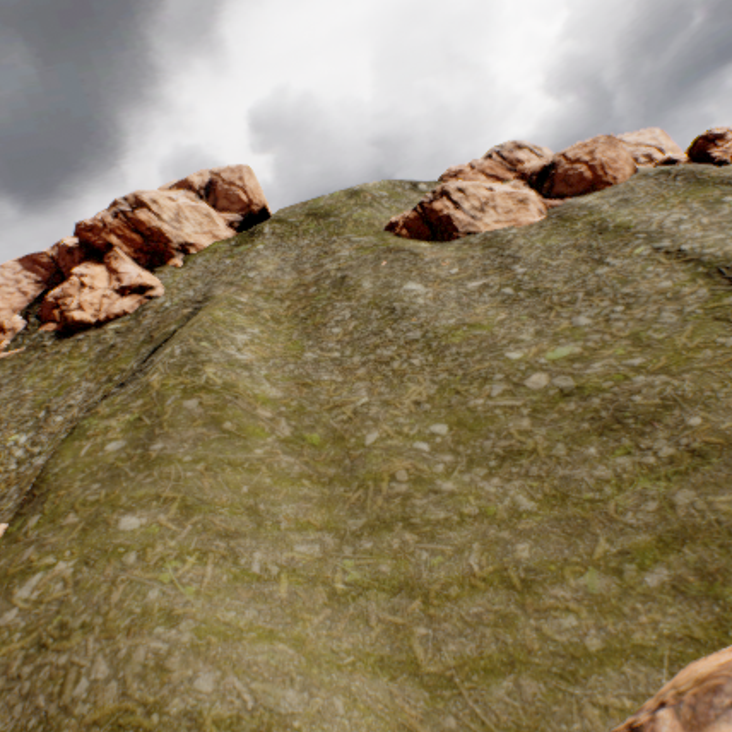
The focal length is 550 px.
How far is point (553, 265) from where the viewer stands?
40185 mm

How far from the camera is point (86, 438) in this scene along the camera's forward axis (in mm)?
30746

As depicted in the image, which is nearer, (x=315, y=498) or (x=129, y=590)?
(x=129, y=590)

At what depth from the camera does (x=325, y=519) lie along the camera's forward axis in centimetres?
2331

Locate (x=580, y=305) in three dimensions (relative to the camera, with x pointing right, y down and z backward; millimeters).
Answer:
(13225, -3847, -33865)

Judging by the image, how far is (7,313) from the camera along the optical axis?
6852 centimetres

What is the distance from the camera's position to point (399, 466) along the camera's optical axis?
25.8 m

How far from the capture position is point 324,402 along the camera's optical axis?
106 ft

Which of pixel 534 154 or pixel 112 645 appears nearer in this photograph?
pixel 112 645

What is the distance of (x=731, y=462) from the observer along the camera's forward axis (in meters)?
19.2

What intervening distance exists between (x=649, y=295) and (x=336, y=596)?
24.2m

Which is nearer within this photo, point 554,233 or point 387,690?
point 387,690

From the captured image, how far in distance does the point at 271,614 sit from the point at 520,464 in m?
11.7

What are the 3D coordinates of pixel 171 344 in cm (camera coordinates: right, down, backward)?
(-1443, -169, -4033)

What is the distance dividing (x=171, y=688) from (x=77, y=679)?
3.36 m

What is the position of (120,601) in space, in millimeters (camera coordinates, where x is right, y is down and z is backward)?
(-8186, 7763, -18610)

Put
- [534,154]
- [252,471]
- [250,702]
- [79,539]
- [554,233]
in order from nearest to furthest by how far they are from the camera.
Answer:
[250,702], [79,539], [252,471], [554,233], [534,154]

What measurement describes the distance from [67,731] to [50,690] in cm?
190

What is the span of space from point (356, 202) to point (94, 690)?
65870 millimetres

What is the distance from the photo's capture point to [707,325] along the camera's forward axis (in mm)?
26655

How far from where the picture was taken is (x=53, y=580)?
2062 centimetres

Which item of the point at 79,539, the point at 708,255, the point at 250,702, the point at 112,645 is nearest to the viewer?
the point at 250,702

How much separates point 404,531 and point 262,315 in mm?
28811
